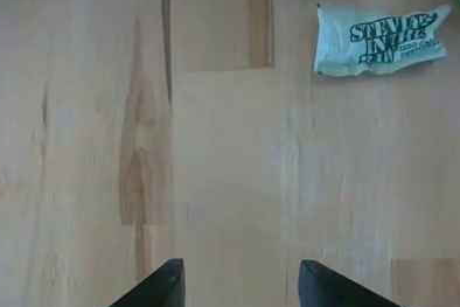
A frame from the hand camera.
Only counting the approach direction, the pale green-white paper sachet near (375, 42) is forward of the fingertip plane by 5.9 centimetres.
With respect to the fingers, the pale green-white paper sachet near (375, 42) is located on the right.
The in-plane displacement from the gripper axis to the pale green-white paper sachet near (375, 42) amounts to 5.3 centimetres right and 6.7 centimetres up.
